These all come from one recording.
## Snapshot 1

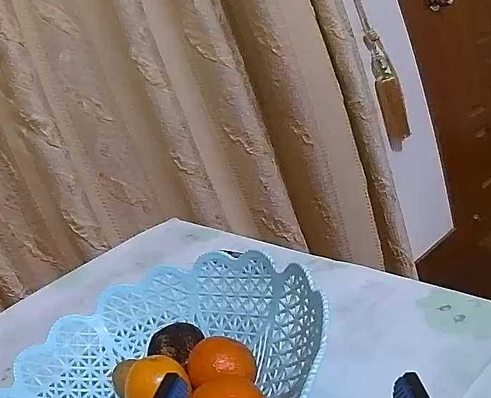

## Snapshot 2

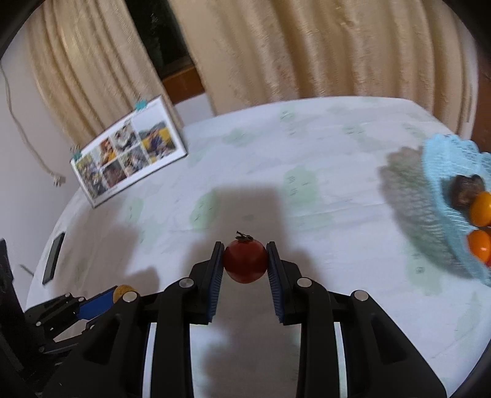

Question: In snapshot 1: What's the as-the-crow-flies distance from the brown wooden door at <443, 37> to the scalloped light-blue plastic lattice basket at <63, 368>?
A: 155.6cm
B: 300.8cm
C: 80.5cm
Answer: A

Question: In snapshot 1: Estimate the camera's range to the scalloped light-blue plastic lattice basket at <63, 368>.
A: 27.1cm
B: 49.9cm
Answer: A

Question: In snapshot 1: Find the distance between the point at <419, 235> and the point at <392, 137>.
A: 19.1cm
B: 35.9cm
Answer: B

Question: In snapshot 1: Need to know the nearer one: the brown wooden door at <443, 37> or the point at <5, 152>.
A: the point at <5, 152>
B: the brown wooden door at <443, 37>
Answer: A

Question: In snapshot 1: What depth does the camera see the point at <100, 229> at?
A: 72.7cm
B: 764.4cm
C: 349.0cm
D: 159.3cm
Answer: A

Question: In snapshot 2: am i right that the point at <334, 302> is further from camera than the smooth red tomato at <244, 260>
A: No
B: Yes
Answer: A

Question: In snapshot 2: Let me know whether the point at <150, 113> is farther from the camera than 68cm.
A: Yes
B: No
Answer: B

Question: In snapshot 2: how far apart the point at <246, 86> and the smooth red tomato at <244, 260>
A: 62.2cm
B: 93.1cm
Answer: A

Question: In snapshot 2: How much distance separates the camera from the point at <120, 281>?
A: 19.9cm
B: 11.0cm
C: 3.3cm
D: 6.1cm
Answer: A

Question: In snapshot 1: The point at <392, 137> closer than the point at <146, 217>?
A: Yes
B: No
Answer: B

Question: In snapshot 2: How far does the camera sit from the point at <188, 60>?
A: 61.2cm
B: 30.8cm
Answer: A

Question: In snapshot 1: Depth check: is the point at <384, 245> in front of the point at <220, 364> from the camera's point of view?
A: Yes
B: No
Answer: B

